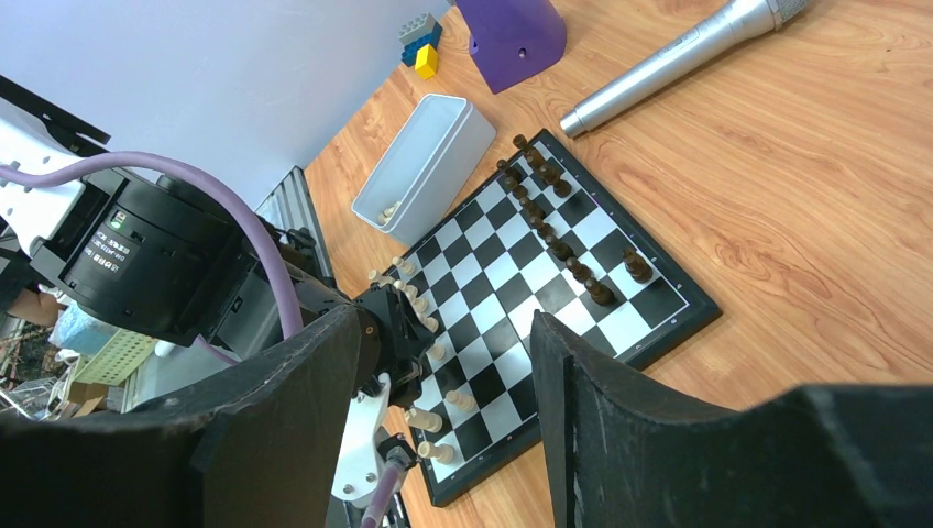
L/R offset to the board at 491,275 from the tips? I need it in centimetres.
3.5 to the right
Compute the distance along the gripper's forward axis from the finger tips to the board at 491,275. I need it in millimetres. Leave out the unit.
212
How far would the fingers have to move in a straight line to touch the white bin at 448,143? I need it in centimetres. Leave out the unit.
43.8
